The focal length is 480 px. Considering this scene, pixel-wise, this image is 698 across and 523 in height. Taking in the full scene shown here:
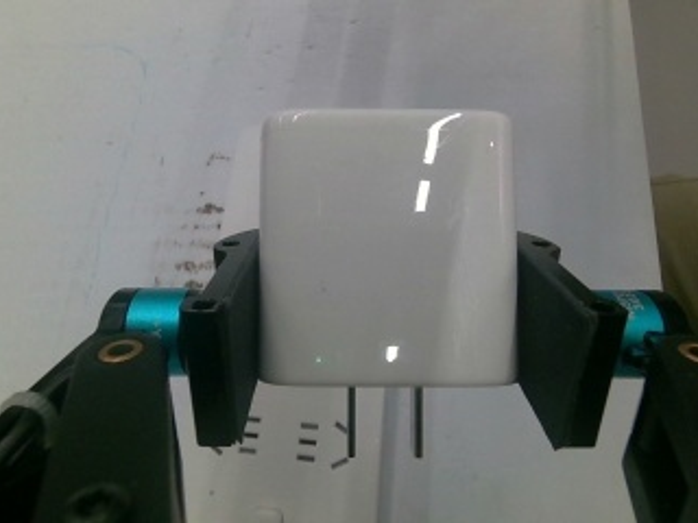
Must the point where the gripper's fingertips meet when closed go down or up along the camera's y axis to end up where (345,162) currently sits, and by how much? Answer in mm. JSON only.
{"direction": "up", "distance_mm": 23}

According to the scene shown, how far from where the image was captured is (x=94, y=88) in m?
0.30

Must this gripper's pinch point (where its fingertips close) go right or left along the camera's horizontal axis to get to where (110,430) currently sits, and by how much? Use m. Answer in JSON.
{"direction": "left", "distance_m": 0.035}

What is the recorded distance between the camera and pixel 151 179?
27.8cm

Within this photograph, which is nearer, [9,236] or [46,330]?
[46,330]

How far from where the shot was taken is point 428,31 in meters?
0.30

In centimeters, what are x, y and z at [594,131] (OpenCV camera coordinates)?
(13.7, -7.3, 26.6)

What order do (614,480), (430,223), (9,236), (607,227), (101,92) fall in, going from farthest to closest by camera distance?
1. (101,92)
2. (9,236)
3. (607,227)
4. (614,480)
5. (430,223)

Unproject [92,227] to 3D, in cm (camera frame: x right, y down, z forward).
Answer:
(-14.9, -2.0, 27.1)

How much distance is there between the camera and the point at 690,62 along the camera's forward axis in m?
1.03

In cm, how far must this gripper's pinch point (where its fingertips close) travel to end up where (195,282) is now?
16.8

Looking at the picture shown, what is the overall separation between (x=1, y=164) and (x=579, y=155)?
346 mm

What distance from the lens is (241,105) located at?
29.0 cm

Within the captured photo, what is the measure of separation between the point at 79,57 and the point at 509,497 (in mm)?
365

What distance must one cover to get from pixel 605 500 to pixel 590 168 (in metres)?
0.16

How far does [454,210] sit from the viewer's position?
0.07 metres

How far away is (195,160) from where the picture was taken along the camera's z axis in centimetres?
28.0

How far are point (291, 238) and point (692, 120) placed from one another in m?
1.19

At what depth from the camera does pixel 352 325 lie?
0.249 feet

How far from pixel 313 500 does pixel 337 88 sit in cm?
22.5

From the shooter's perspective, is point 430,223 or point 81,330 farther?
point 81,330

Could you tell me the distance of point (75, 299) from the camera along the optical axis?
258mm

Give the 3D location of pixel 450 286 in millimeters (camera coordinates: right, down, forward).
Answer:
(16, 4, 75)

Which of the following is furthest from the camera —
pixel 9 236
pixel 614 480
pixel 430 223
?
pixel 9 236

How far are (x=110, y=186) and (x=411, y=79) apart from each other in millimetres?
192

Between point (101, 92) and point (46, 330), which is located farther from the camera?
point (101, 92)

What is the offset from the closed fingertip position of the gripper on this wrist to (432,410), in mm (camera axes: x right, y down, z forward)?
(33, 63, 111)
